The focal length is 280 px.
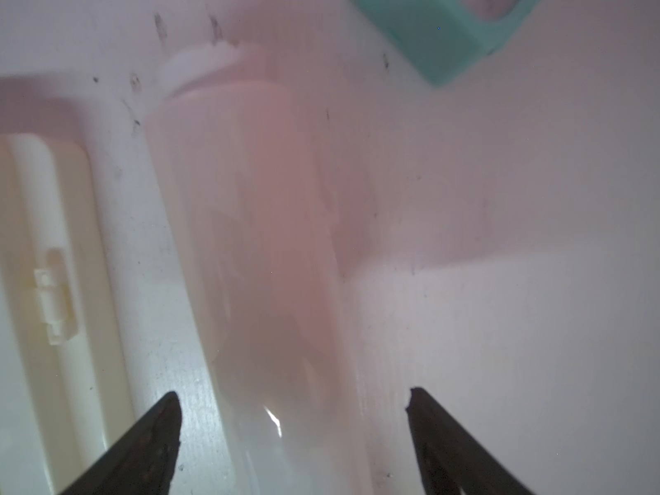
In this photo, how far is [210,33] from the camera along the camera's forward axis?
11.4 cm

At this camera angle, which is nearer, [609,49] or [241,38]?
[241,38]

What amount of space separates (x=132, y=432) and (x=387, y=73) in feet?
0.502

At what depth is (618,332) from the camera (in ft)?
0.553

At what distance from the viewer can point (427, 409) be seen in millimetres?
85

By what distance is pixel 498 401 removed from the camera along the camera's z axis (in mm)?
165

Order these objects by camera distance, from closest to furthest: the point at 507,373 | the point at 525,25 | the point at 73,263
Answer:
the point at 73,263 → the point at 525,25 → the point at 507,373

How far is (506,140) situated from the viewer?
0.466ft

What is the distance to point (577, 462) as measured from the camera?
17.9 centimetres

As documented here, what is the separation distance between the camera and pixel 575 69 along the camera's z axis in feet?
0.466

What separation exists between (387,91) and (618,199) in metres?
0.128

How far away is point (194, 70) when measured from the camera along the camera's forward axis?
115 mm

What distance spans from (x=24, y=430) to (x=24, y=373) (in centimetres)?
2.3

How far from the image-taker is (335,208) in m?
0.133

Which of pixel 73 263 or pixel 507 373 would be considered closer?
pixel 73 263

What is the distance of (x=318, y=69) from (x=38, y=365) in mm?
163

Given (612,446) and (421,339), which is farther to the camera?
(612,446)

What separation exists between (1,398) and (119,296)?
5.1 cm

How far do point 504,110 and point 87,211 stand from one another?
0.640 ft

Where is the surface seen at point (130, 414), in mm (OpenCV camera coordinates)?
(-102, 79, 130)

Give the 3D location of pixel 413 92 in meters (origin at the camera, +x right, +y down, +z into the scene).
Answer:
(0.037, -0.066, 0.131)

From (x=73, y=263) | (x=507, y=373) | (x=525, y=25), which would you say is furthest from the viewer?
(x=507, y=373)

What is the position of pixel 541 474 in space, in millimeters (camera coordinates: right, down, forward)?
(121, 123, 177)
